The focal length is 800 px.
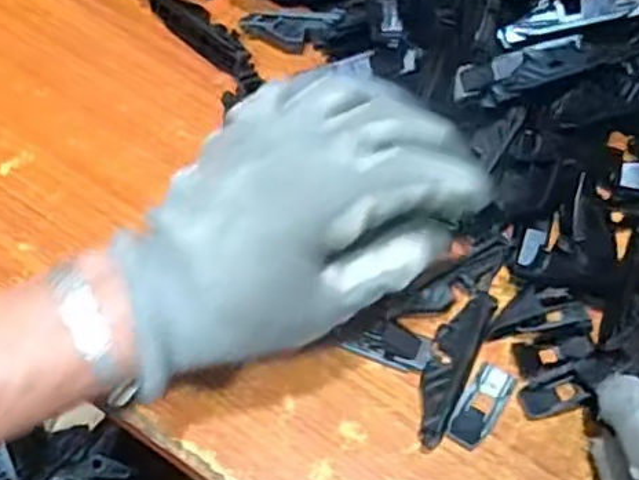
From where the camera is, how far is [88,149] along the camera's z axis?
17.28 inches

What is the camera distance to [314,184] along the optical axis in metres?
0.290

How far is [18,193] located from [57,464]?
18.91 inches

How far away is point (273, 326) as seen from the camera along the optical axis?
30.4cm

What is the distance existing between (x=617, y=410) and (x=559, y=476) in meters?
0.050

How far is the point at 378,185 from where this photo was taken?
0.294 metres

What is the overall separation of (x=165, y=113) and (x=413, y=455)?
0.232 metres

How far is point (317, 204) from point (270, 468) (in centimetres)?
13.3

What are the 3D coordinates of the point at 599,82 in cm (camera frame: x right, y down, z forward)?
(14.6, -8.2, 41.6)

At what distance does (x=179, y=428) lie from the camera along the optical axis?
0.359m

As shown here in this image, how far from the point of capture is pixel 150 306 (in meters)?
0.290

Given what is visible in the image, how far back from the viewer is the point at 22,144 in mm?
439

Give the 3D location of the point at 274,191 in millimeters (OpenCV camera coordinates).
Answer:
(-16, -18, 292)

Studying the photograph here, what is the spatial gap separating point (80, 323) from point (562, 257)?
0.234 metres

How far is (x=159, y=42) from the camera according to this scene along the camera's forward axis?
1.588 feet

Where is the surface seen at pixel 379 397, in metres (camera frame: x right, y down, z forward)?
(0.028, 0.074, 0.369)

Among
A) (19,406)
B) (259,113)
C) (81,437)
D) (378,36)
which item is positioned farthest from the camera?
(81,437)

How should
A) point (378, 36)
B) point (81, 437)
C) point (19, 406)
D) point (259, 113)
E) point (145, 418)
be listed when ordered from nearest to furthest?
point (19, 406) → point (259, 113) → point (145, 418) → point (378, 36) → point (81, 437)

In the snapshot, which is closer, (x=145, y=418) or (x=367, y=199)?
(x=367, y=199)

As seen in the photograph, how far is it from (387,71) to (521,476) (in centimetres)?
22.1

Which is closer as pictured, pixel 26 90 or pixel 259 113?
pixel 259 113

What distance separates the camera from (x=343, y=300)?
30.8 centimetres
